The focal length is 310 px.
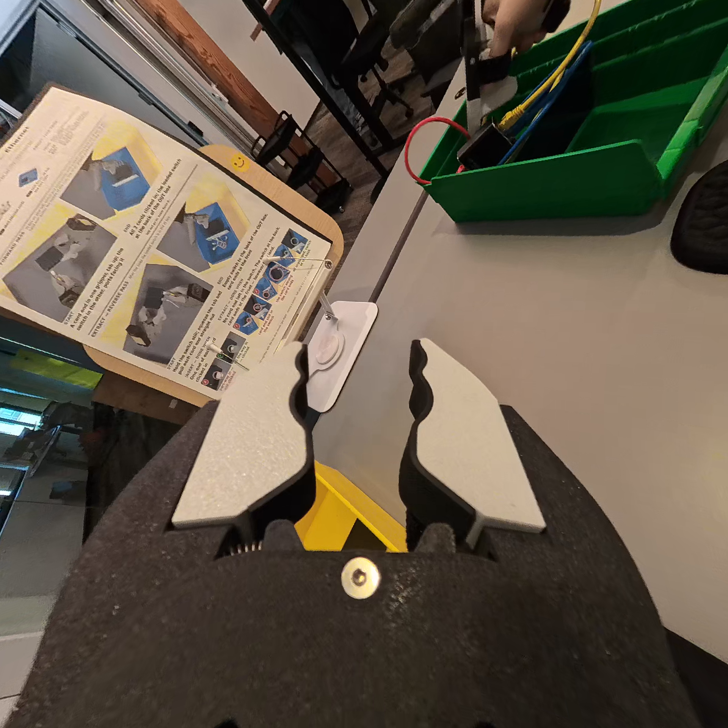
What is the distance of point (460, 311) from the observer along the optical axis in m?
0.442

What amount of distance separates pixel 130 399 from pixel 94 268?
3.003m

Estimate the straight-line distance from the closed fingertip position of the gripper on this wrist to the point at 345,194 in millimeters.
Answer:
2828

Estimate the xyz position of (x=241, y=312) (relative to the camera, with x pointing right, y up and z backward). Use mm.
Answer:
(-174, 73, -433)

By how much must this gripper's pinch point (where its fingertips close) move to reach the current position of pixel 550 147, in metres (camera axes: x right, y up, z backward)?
(0.259, 0.290, -0.278)

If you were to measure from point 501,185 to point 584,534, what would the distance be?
438mm

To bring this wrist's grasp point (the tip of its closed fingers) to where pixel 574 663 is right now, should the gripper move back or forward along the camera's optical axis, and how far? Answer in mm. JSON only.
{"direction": "back", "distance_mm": 103}

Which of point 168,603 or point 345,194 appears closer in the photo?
point 168,603

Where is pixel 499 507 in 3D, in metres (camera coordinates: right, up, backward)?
(0.029, -0.030, -0.064)

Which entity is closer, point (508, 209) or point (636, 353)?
point (636, 353)

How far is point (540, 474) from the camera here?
0.071 metres

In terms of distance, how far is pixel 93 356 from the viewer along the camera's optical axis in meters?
0.374

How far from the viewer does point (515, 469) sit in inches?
2.85

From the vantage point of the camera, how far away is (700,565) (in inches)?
8.34

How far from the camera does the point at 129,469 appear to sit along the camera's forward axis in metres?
3.712

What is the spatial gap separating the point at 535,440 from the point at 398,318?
451 millimetres

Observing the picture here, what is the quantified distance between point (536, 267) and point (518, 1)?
0.896ft

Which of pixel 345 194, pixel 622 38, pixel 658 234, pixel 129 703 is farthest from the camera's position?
pixel 345 194

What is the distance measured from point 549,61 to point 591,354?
16.47 inches

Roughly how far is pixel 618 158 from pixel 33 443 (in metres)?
6.780

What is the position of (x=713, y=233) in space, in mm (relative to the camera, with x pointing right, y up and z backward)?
(309, 116, -270)

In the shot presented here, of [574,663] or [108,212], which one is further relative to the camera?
[108,212]

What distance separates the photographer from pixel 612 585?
2.07 inches

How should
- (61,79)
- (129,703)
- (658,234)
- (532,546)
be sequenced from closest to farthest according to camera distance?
1. (129,703)
2. (532,546)
3. (658,234)
4. (61,79)

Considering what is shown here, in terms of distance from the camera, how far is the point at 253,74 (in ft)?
13.244

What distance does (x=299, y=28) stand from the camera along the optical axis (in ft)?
6.476

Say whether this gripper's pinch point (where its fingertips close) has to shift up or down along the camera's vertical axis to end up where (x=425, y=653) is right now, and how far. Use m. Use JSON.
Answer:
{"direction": "down", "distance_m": 0.048}
